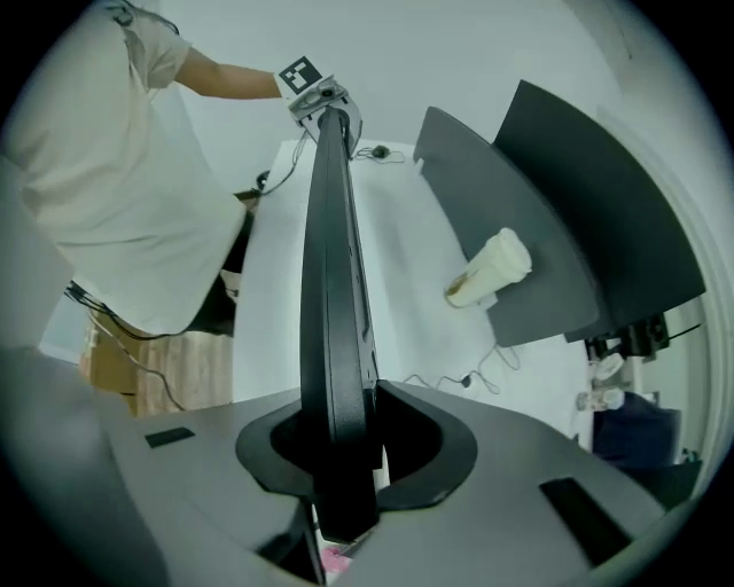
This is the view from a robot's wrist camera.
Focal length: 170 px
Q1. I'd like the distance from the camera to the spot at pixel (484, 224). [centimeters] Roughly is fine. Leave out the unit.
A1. 37

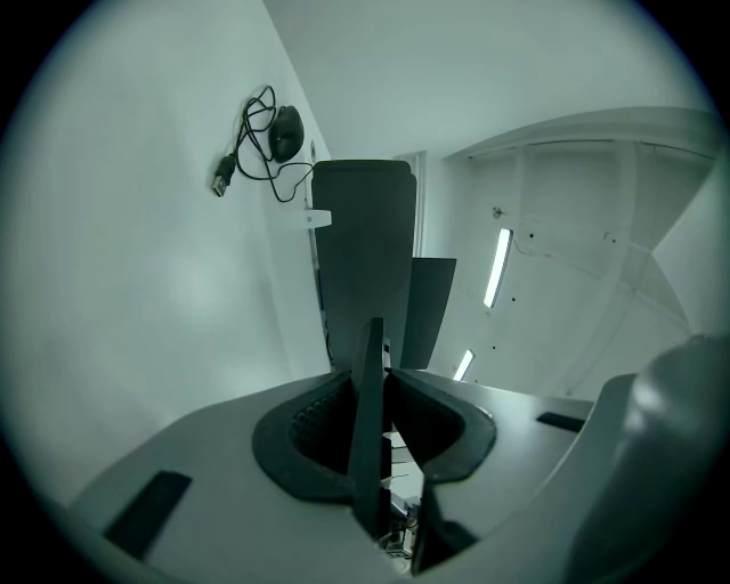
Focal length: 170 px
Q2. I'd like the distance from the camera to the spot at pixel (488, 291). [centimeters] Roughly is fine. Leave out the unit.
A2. 237

